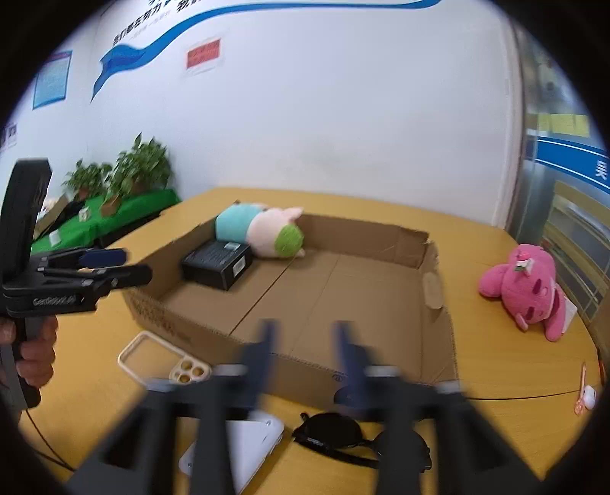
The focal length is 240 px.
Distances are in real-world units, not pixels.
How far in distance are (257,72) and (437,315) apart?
43.18 inches

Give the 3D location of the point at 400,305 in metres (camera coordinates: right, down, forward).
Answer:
(0.156, 0.069, 0.358)

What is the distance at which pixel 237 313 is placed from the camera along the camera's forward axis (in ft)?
1.112

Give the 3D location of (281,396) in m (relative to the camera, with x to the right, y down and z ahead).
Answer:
(-0.027, 0.149, 0.230)

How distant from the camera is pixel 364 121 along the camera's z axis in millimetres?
761

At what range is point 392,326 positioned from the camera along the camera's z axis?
12.54 inches

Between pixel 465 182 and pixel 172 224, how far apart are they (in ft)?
3.579

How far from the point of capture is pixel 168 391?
62mm

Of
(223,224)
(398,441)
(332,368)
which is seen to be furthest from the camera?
(223,224)

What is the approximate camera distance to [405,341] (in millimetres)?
294

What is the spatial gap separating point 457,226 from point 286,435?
2.694ft

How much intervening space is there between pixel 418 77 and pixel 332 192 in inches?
24.39

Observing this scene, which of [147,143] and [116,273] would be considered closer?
[116,273]

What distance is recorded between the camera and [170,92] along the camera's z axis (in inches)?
35.14

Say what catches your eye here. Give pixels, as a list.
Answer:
- small red-and-white notice sheet [203, 53]
- blue framed poster [52, 77]

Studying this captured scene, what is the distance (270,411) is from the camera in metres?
0.217

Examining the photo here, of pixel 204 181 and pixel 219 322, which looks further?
pixel 204 181

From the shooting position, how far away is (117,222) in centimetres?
87.8
